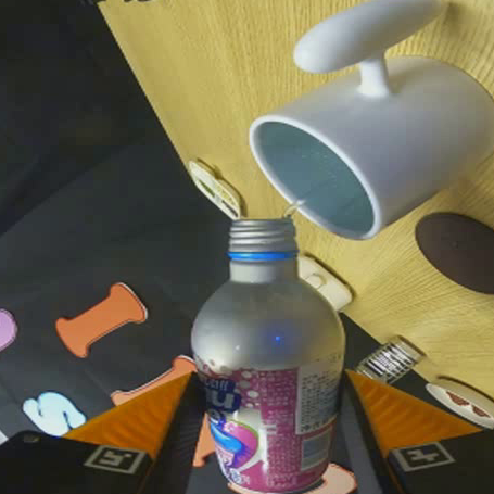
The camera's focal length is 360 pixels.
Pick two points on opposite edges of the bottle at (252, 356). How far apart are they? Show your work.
Real span ≈ 5.4 cm
Opposite edges: (195, 358), (343, 355)
Span in the image = √((343 - 195)² + (358 - 355)²) = 148 px
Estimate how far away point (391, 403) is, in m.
0.11
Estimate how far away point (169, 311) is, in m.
0.77
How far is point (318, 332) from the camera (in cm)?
11.9
